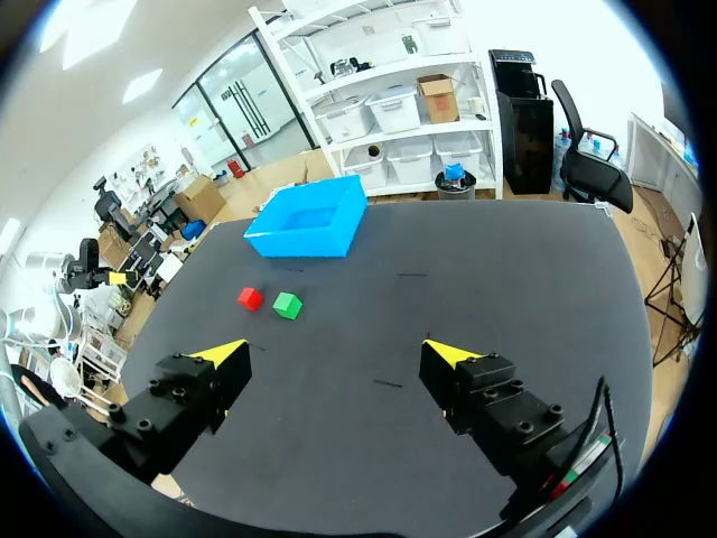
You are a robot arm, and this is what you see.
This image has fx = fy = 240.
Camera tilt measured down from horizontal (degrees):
45
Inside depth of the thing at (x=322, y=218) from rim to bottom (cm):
7.0
